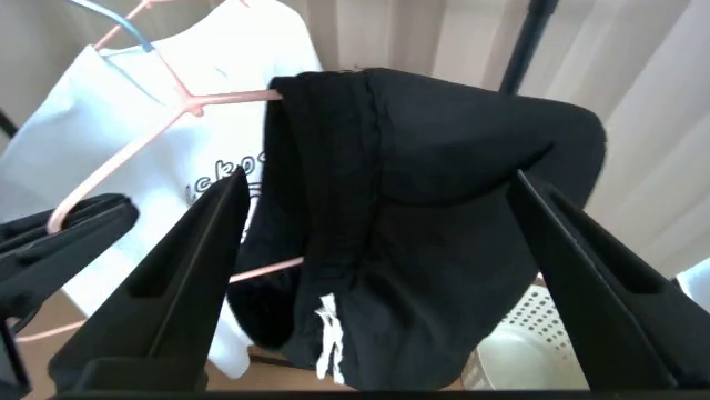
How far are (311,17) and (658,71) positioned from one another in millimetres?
703

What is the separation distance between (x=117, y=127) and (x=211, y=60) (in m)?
0.132

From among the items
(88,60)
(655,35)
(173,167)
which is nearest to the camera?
(88,60)

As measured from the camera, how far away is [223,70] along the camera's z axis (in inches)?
17.76

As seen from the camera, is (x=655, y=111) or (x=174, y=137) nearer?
(x=174, y=137)

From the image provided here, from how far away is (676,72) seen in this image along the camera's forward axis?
0.711m

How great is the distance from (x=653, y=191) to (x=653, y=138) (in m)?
0.219

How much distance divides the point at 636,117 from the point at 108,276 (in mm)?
1065

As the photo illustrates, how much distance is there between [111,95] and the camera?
37.9 centimetres

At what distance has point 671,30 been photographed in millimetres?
651

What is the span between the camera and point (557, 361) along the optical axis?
3.859 ft

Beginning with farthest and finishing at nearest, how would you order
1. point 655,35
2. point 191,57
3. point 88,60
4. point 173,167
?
point 655,35, point 173,167, point 191,57, point 88,60

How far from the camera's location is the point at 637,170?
92.7 centimetres

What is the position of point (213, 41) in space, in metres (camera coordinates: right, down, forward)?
(-0.166, -0.190, 0.425)

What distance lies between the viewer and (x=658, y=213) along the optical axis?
3.438 ft

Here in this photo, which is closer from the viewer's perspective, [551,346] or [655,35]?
[655,35]

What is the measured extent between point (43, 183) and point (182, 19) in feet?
1.753

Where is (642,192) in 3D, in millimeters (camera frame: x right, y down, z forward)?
(799, -25, 986)

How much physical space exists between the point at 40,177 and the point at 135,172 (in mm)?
95

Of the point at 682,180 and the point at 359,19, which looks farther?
the point at 682,180

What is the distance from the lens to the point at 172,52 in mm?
401

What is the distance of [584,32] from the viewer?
681 millimetres

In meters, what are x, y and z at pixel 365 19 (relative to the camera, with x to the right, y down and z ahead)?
(0.025, -0.369, 0.727)
